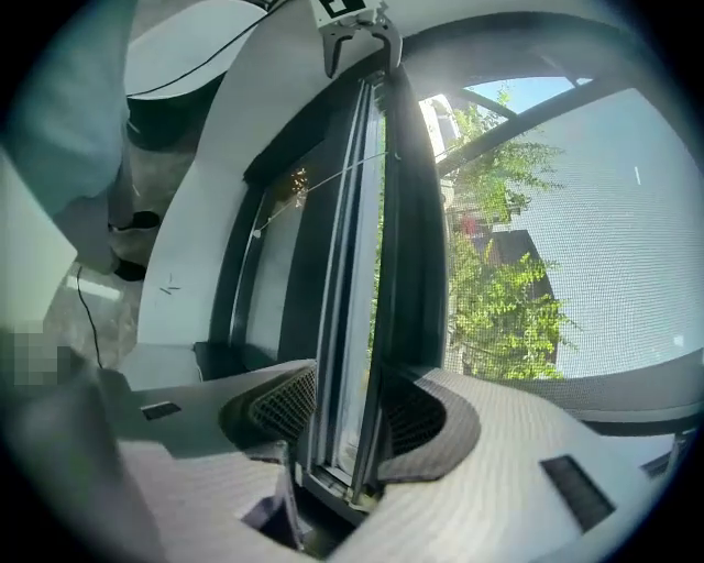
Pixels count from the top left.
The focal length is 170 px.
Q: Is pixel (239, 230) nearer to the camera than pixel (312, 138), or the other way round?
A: Pixel (312, 138).
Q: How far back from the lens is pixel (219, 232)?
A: Approximately 22 in.
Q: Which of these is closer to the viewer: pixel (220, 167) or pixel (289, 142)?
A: Pixel (289, 142).
